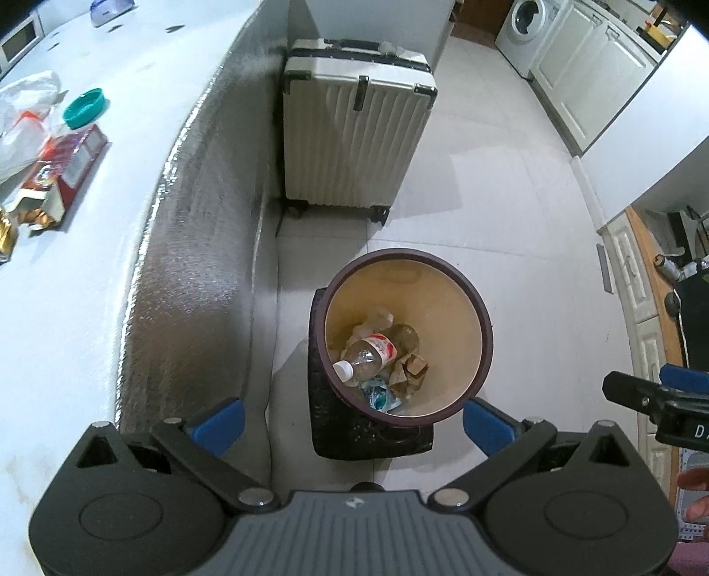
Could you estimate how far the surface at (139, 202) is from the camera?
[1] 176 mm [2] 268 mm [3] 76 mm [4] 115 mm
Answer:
1
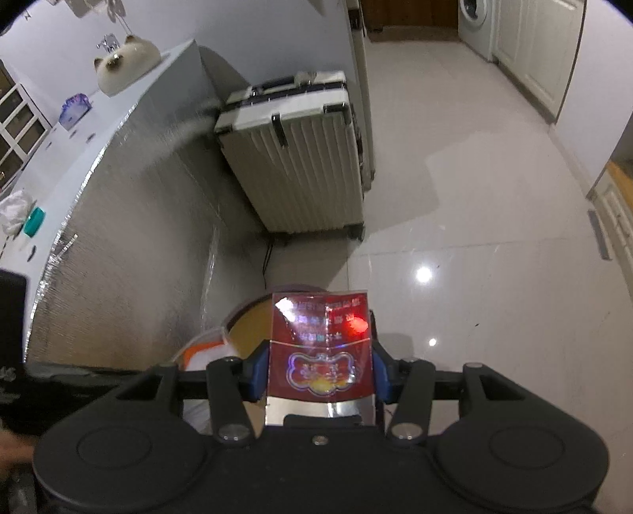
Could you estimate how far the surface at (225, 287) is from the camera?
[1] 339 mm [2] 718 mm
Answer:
2
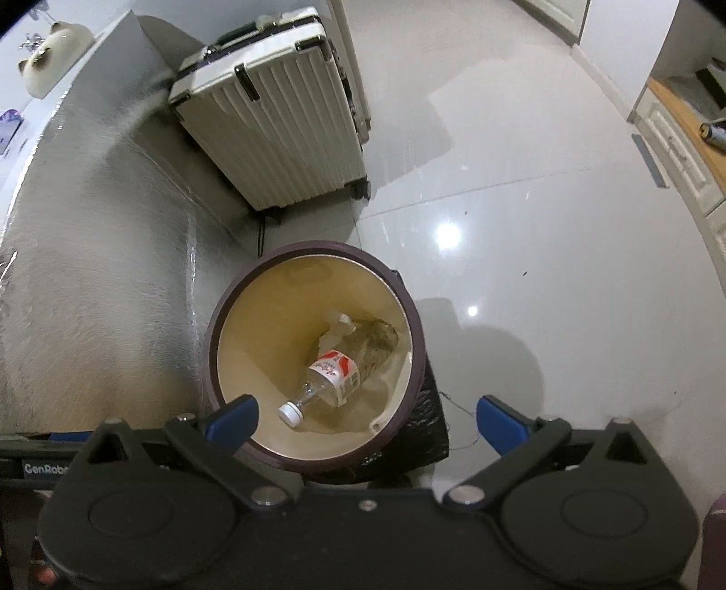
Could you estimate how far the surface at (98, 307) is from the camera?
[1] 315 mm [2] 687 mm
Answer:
1
